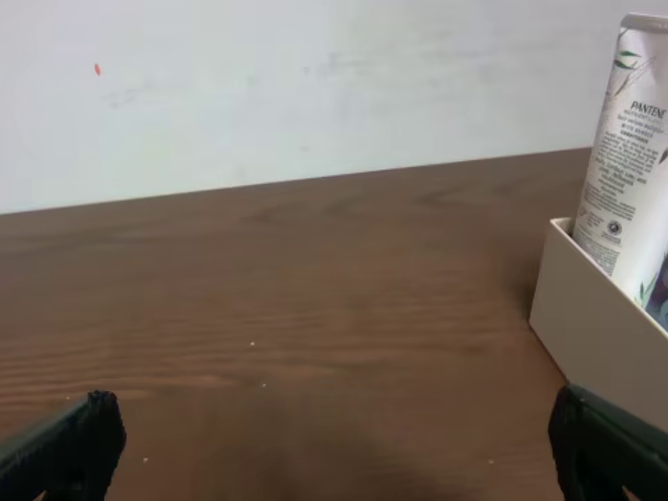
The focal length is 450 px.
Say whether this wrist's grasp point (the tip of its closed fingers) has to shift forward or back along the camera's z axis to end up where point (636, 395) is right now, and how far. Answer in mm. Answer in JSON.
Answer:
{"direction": "forward", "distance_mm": 129}

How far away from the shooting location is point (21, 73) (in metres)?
0.504

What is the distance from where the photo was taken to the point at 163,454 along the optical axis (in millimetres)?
276

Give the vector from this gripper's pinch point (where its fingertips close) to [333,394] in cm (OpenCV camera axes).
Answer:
(0.2, 6.4, 21.2)

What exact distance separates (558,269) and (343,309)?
0.551ft

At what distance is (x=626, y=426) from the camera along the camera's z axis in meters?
0.077

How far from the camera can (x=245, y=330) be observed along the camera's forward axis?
0.369 m

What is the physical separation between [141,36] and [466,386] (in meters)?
0.490

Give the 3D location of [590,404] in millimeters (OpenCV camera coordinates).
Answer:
(48, 29, 85)

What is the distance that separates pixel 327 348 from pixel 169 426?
12.3 cm

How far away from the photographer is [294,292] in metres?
0.406

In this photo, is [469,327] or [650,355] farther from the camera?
[469,327]

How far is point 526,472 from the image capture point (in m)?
0.252

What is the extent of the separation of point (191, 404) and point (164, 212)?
0.321 m

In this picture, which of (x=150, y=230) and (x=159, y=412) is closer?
(x=159, y=412)

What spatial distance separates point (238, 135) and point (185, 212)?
0.118 meters

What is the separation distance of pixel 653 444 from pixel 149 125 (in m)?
0.587

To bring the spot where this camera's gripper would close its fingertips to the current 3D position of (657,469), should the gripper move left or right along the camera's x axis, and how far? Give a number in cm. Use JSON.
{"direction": "right", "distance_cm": 5.1}

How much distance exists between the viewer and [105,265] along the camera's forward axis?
469 millimetres

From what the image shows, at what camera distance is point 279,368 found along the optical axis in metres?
0.331

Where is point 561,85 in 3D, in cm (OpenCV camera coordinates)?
(29.3, -21.3, 58.5)

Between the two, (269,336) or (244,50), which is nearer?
(269,336)

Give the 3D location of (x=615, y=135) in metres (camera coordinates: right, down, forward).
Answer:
(0.146, -0.060, 0.235)

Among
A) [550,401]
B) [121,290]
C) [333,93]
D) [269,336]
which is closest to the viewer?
[550,401]

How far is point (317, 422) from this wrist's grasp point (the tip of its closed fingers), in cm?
20.9

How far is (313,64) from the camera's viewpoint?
53.6 centimetres

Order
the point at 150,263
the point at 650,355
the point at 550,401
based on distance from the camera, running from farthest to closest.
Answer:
the point at 150,263 > the point at 550,401 > the point at 650,355
